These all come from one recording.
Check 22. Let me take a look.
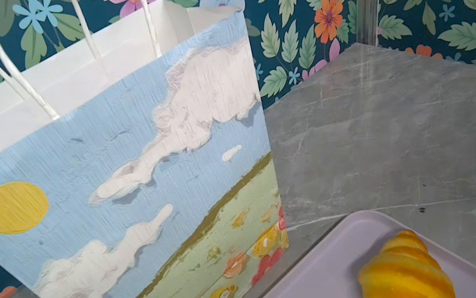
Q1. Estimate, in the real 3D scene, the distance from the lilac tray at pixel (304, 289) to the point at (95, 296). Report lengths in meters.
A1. 0.218 meters

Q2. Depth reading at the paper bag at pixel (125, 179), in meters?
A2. 0.215 meters

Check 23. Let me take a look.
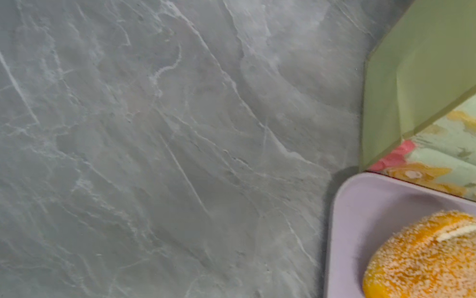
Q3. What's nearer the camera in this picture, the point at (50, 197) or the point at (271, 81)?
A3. The point at (50, 197)

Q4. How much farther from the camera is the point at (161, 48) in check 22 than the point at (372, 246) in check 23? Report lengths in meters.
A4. 0.086 meters

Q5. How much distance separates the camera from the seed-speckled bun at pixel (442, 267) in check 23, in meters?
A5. 0.184 meters

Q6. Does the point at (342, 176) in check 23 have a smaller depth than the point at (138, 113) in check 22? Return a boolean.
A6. False

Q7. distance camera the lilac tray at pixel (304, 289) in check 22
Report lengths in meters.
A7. 0.345 meters

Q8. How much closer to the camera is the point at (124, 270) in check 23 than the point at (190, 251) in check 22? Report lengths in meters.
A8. 0.082 meters

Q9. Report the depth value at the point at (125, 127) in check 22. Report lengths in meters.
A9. 0.205 meters

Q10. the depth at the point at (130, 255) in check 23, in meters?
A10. 0.198 meters

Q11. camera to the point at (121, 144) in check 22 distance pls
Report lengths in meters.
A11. 0.208 meters

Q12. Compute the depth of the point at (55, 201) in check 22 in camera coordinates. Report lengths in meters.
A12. 0.189 meters

